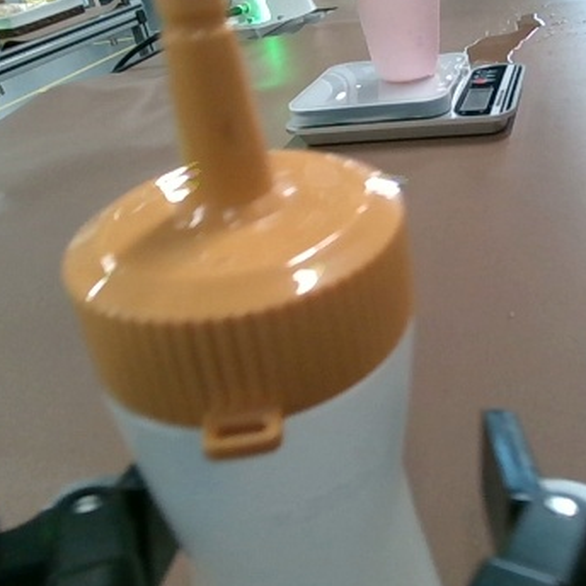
### how far is the cup seen at (401, 22) off the gripper line vertically in the hand cam
In inches, please. Round it.
6 up

### how far is the orange nozzle cap seen at (239, 270) off the gripper line vertically in the hand cam
In inches, please. Round it.
2 up

### Do you need to move left to be aligned with the cup seen at (401, 22)?
No.

